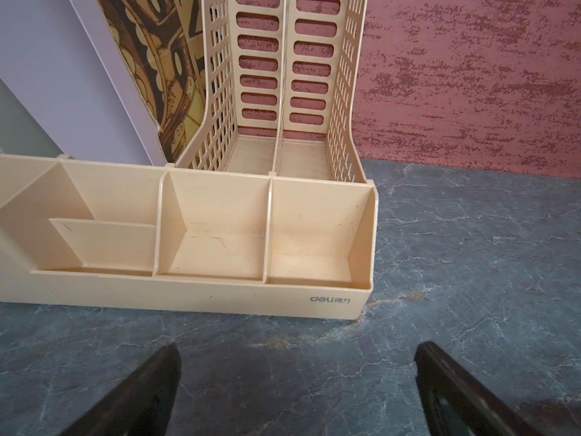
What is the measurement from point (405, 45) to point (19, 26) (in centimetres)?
40.2

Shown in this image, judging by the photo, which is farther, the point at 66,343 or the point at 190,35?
the point at 190,35

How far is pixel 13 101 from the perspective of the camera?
0.568 ft

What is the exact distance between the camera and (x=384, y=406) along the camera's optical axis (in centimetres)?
17.3

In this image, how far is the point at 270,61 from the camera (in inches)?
14.40

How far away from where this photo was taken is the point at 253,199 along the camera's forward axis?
203mm

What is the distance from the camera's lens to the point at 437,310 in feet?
0.746

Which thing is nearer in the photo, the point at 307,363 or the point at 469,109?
the point at 307,363

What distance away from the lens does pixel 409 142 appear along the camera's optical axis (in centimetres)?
43.9

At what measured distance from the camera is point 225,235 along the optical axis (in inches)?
9.02

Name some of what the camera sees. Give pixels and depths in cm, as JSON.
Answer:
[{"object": "tan slotted file organizer", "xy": [177, 246], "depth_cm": 21.5}]

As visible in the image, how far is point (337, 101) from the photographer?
35.5 centimetres

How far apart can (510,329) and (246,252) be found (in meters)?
0.250

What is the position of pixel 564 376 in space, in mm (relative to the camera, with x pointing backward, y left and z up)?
(-193, -223, -121)

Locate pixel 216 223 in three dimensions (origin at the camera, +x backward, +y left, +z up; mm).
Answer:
(-224, 67, -5)

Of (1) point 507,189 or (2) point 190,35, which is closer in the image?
(2) point 190,35

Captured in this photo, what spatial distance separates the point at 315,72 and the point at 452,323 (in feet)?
1.158

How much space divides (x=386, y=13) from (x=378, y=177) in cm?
20.7
